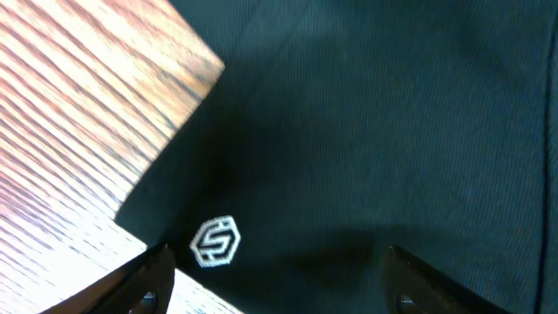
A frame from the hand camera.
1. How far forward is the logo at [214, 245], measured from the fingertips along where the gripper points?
I'd say 12 mm.
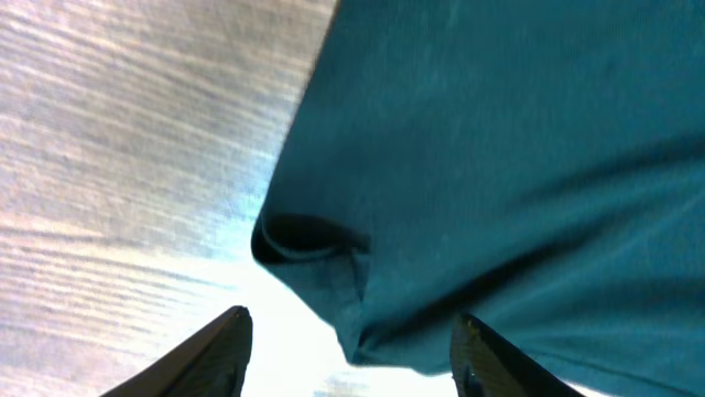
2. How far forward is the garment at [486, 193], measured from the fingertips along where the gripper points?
I'd say 76 mm.
